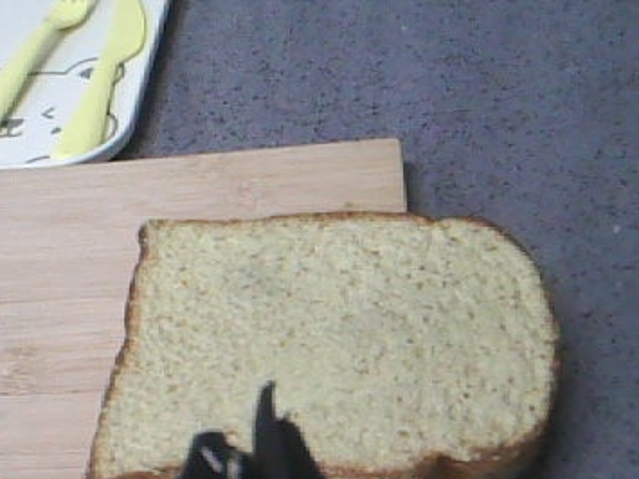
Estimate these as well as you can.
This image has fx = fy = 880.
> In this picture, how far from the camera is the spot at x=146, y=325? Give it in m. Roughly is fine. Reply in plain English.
From the viewpoint of this photo, the spot at x=146, y=325 is 0.30 m away.
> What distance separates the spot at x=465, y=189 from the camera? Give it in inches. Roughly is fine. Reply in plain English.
Relative to the camera, the spot at x=465, y=189 sits at a depth of 15 in.
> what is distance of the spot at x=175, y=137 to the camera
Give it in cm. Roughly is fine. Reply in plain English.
The distance from the camera to the spot at x=175, y=137 is 43 cm.
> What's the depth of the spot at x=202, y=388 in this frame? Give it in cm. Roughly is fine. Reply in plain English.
In camera coordinates, the spot at x=202, y=388 has a depth of 28 cm.
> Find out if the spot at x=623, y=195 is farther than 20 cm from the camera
yes
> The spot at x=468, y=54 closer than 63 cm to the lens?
yes
